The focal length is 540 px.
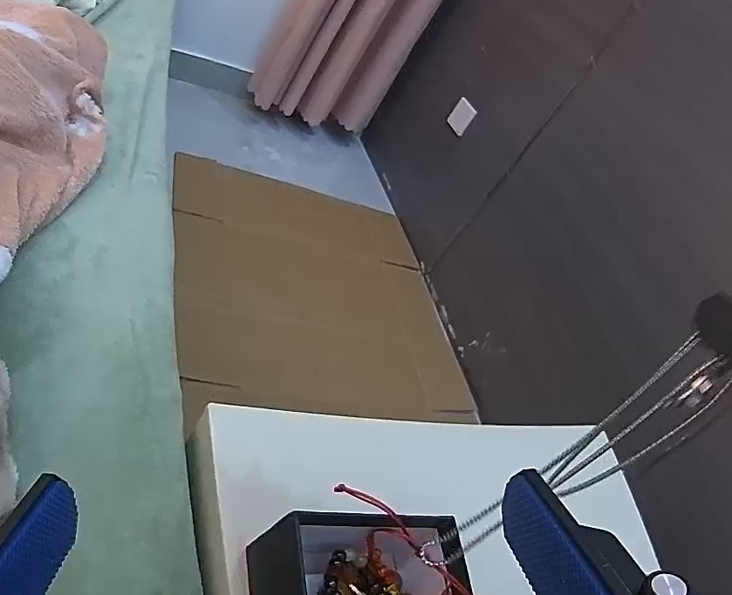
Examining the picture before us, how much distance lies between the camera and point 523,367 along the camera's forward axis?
3.693 feet

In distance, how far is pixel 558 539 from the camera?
0.088m

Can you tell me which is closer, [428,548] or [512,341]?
[428,548]

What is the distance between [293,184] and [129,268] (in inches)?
44.37

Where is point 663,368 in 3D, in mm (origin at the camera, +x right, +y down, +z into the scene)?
(526, 114, 831)

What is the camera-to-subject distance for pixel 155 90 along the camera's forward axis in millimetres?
577

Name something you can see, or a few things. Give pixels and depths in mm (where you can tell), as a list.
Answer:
- red cord bracelet (427, 580)
- green sheet (104, 379): 295 mm
- chain (616, 446)

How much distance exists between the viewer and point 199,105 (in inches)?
60.00

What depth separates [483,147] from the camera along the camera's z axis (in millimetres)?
1354

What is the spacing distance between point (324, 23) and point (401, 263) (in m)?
0.741

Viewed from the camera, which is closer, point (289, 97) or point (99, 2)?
point (99, 2)

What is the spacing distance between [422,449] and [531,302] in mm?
820

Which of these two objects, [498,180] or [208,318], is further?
[498,180]

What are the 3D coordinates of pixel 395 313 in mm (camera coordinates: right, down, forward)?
(72, 38, 1296)

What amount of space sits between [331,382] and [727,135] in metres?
0.907

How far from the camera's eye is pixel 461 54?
1488mm

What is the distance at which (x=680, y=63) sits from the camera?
880mm

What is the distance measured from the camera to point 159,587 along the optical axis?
0.760ft
